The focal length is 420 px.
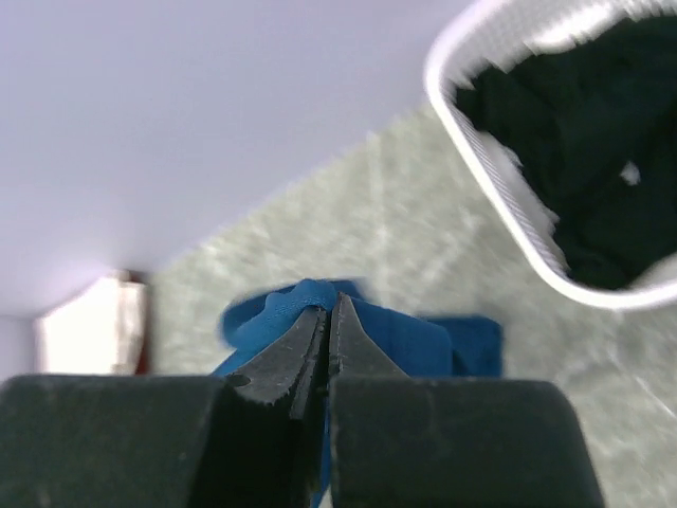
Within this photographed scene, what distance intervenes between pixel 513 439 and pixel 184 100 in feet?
1.73

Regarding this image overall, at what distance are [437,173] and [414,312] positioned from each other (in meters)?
0.18

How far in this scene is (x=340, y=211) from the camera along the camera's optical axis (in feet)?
2.01

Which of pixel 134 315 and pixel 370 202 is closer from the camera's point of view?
pixel 370 202

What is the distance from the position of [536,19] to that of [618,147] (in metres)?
0.18

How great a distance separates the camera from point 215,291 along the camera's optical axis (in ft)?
2.33

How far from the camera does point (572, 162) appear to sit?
411mm

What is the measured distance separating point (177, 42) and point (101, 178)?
24.1 cm

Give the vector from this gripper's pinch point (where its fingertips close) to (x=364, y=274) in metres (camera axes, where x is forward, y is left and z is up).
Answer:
(0.416, -0.029, -0.012)

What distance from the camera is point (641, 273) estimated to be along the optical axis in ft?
1.19

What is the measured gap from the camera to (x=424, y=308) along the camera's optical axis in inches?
20.05

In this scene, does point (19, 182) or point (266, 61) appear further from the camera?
point (19, 182)

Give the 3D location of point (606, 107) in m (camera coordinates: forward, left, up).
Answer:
(0.392, -0.247, 0.137)

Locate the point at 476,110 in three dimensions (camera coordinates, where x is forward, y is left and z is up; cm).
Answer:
(47.3, -14.8, 16.1)

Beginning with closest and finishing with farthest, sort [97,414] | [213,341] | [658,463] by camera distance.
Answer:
[97,414] < [658,463] < [213,341]

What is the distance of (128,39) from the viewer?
39.9cm

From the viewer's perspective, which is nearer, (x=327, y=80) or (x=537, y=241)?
(x=537, y=241)

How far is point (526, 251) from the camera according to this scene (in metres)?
0.38

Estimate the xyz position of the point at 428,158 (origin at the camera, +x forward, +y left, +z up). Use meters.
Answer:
(0.555, -0.109, 0.125)

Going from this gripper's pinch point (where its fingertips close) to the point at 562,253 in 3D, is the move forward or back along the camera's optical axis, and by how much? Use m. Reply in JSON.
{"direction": "forward", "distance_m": 0.256}

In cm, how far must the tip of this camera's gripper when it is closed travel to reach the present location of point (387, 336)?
2.4

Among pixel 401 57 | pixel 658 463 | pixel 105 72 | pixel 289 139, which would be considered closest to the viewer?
pixel 658 463

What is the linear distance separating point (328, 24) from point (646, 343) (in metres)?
0.45

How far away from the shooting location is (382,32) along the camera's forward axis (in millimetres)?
465

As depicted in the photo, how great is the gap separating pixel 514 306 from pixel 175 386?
46.9 cm

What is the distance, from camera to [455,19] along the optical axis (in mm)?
475

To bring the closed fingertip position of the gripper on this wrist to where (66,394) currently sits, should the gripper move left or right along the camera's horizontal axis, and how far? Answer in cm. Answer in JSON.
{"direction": "left", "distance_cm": 1.7}
